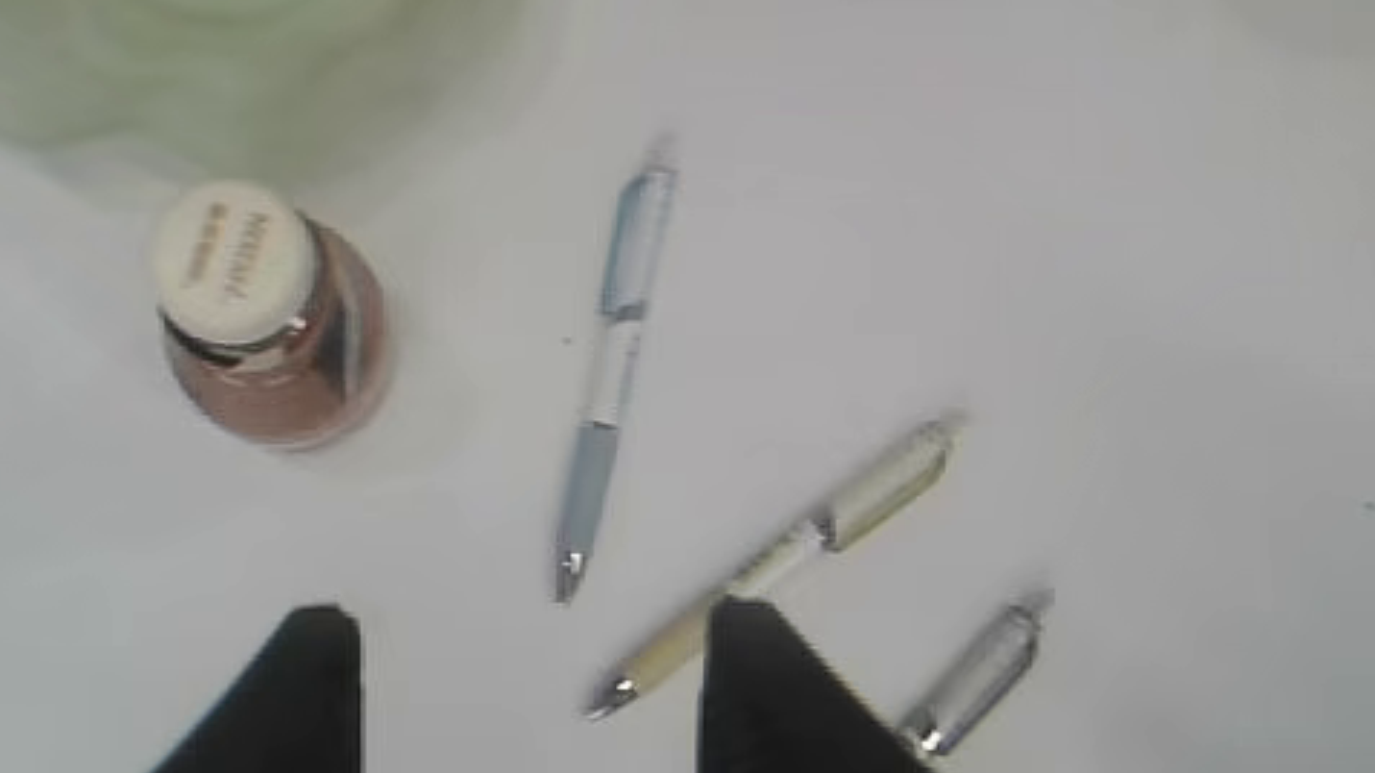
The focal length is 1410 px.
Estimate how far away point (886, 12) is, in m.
0.461
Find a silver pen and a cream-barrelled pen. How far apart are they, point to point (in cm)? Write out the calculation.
Silver pen: pixel (647, 200), depth: about 44.0 cm
Cream-barrelled pen: pixel (909, 468), depth: about 43.3 cm
Gap across the image: about 11.4 cm
Depth gap = 44.0 - 43.3 = 0.7 cm
Distance = sqrt(gap across the image^2 + depth gap^2) = sqrt(11.4^2 + 0.7^2) = 11.4 cm
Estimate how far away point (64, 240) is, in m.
0.440
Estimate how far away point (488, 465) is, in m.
0.435
